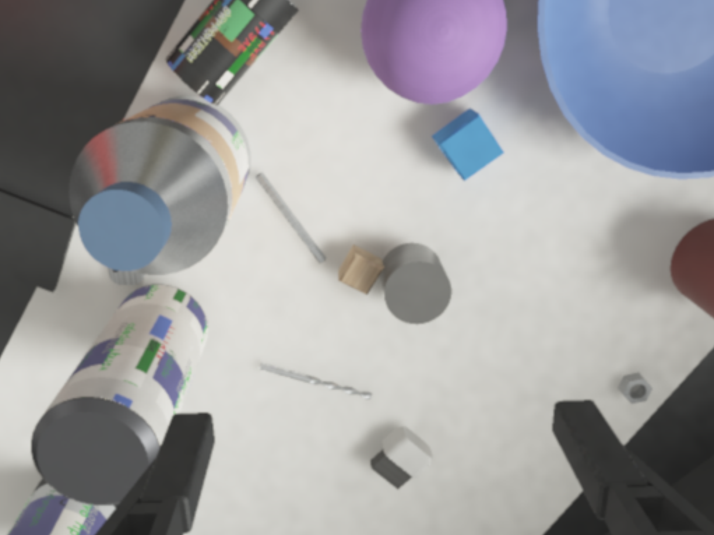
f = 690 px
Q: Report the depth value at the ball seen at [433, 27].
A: Looks like 29.2cm.
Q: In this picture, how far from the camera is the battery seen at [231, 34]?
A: 32.1cm.
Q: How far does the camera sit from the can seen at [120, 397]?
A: It's 27.9cm away.
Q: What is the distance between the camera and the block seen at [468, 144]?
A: 35.1cm, roughly.
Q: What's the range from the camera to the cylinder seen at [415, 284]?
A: That's 36.8cm.
